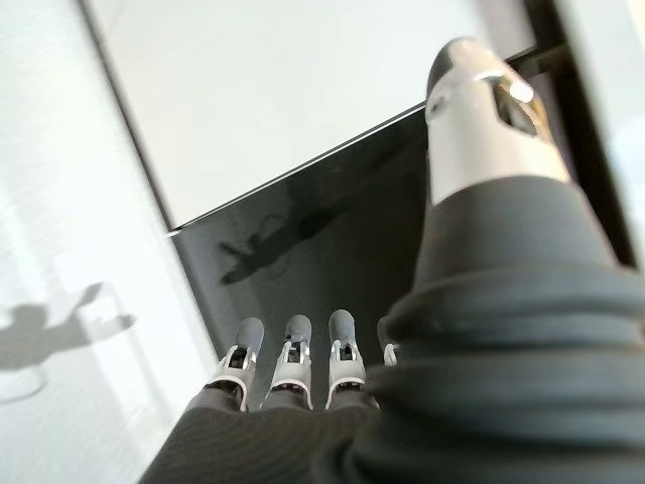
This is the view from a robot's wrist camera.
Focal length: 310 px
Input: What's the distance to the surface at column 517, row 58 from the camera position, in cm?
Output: Estimated at 24.2 cm.
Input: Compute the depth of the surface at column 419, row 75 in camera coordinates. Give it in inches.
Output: Around 11.3 in.
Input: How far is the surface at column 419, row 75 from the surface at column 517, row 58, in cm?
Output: My estimate is 7.8 cm.
